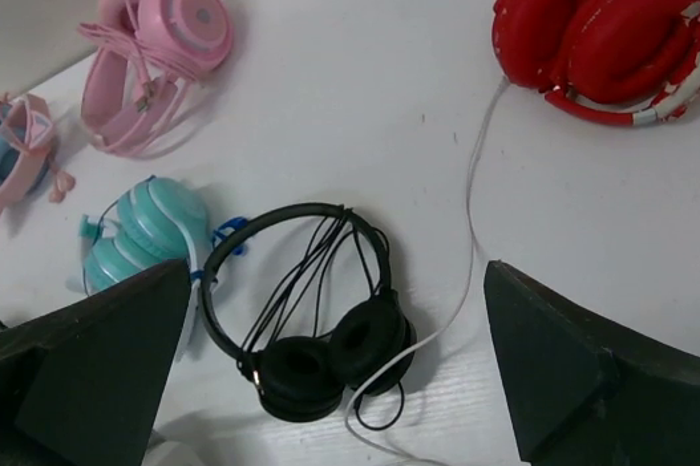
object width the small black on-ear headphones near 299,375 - 0.154 m
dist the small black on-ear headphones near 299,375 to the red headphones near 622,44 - 0.325 m
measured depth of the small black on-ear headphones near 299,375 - 0.384 m
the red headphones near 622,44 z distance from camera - 0.352 m
